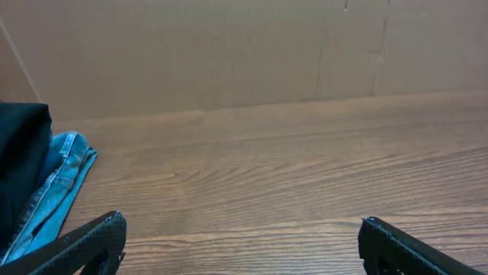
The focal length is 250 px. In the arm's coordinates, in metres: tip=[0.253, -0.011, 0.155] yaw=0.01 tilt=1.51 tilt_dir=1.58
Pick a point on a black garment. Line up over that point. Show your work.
Black garment: pixel (24, 117)
Spot straight below the gripper: below the picture
Offset right in the picture ≈ -0.272 m
Offset up in the picture ≈ 0.208 m
Picture right, in the arm's axes = (cos(yaw), sin(yaw)) = (cos(0.01), sin(0.01)) = (1.000, 0.010)
Picture up, in the arm's axes = (-sin(yaw), cos(yaw)) = (-0.010, 1.000)
Move = offset right * picture right + offset up * picture up = -0.272 * (1.000, 0.010) + 0.208 * (-0.010, 1.000) = (-0.274, 0.205) m
Target = tip + move = (0.253, -0.011) + (-0.274, 0.205) = (-0.021, 0.194) m
Distance to move = sqrt((-0.274)^2 + 0.205^2) = 0.342 m
Lined up before moving (within 0.02 m)? 0.342 >= 0.02, so no
